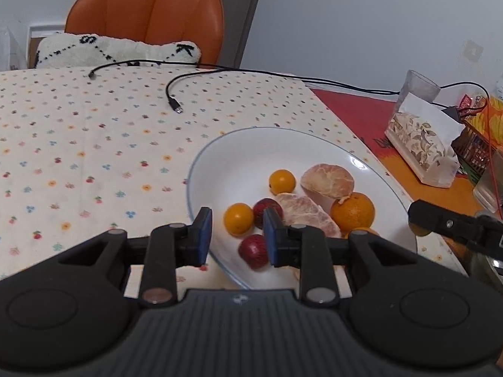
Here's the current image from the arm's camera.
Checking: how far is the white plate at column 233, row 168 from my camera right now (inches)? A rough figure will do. 10 in
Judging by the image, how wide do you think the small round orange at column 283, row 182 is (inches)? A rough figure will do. 1 in
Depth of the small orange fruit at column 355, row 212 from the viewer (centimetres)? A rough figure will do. 21 cm
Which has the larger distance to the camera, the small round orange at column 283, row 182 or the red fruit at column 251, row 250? the small round orange
